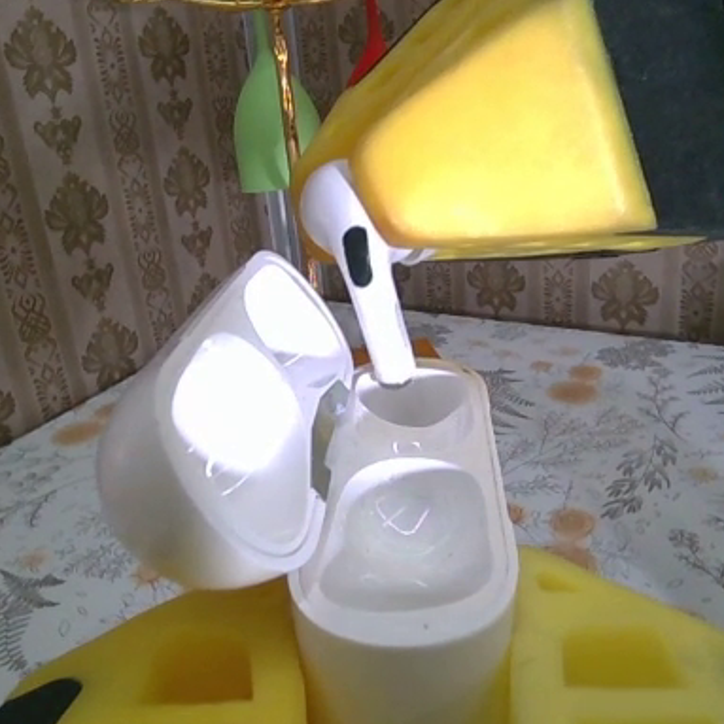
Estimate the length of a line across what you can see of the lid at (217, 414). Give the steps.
Real size ≈ 2.2 cm
Edge pixels: (156, 357), (323, 513)
Size in pixels = √((323 − 156)² + (513 − 357)²) = 229 px
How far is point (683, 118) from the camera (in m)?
0.10
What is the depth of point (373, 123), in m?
0.10
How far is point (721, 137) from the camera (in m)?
0.11
